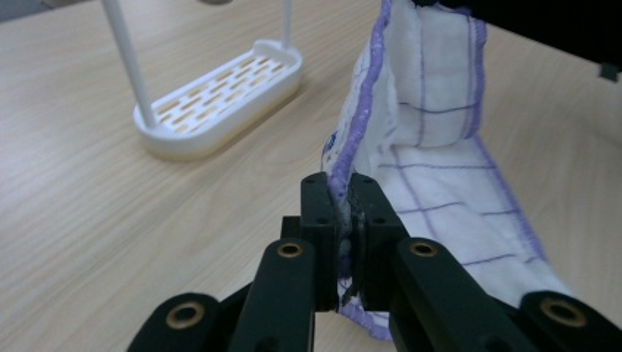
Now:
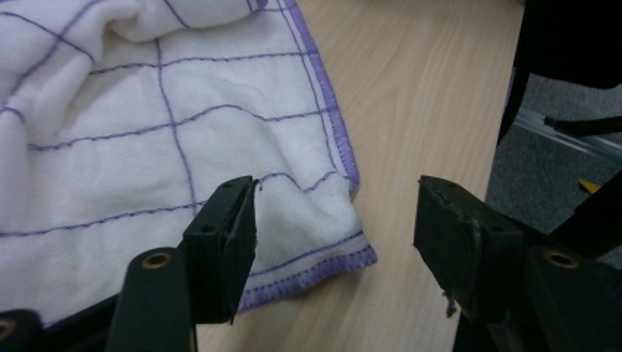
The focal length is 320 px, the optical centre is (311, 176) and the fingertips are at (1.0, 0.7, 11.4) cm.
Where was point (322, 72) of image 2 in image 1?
[503, 182]
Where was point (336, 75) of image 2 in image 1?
[512, 185]
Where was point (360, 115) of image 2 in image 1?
[535, 216]
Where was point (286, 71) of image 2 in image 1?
[479, 179]
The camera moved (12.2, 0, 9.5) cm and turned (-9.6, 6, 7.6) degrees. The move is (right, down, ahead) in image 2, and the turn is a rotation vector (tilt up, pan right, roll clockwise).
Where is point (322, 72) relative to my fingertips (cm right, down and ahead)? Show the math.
Match in image 1: (503, 182)
Lens distortion: small
Corrected for the turn = (503, 182) rotated by (9.6, -6, -7.6) degrees = (458, 107)
Shift in x = 458 - 322 = 136 px
Pixels from centre = 458 - 311 = 147 px
Depth = (focal length * move right - pixels from centre * move ahead) / shift = (320 * 12.2 - 147 * 9.5) / 136 = (3904 - 1396.5) / 136 = 2507.5 / 136 = 18.4 cm
Right of the camera = (x - centre x) * depth / focal length = (322 - 311) * 18.4 / 320 = 0.6 cm
Down from the camera = (y - centre y) * depth / focal length = (72 - 176) * 18.4 / 320 = -6.0 cm
Offset = (right, down, depth) - fingertips = (0.6, -6.0, 18.4) - (1.0, 0.7, 11.4) = (-0.4, -6.7, 7.0) cm
Between the fingers? no
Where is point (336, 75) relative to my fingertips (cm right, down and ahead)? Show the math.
Match in image 1: (512, 185)
Lens distortion: small
Corrected for the turn = (512, 185) rotated by (9.6, -6, -7.6) degrees = (467, 109)
Shift in x = 467 - 336 = 131 px
Pixels from centre = 467 - 311 = 156 px
Depth = (focal length * move right - pixels from centre * move ahead) / shift = (320 * 12.2 - 156 * 9.5) / 131 = (3904 - 1482) / 131 = 2422 / 131 = 18.5 cm
Right of the camera = (x - centre x) * depth / focal length = (336 - 311) * 18.5 / 320 = 1.4 cm
Down from the camera = (y - centre y) * depth / focal length = (75 - 176) * 18.5 / 320 = -5.8 cm
Offset = (right, down, depth) - fingertips = (1.4, -5.8, 18.5) - (1.0, 0.7, 11.4) = (0.4, -6.5, 7.1) cm
Between the fingers? no
